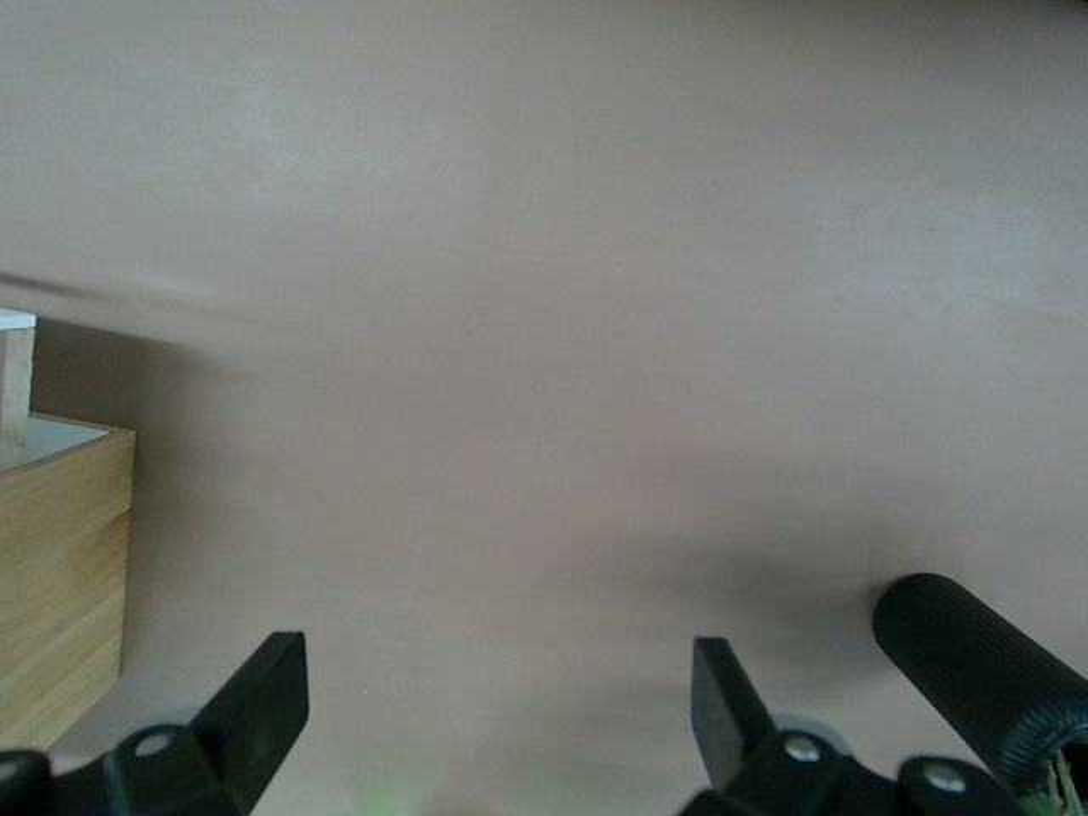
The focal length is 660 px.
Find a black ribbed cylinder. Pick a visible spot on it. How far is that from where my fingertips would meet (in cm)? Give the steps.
Where the fingertips would meet: at (505, 650), depth ≈ 16.4 cm
Black ribbed cylinder: at (1010, 697), depth ≈ 45.1 cm
Forward = object depth − fingertip depth = 45.1 − 16.4 = 28.7 cm
Right of the fingertips ≈ 33.1 cm
Down from the fingertips ≈ 13.9 cm
Distance = √(forward² + right² + down²) = √(28.7² + 33.1² + 13.9²) = 46.0 cm
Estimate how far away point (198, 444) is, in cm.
57.8
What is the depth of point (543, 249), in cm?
54.0
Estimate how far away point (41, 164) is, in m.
0.528
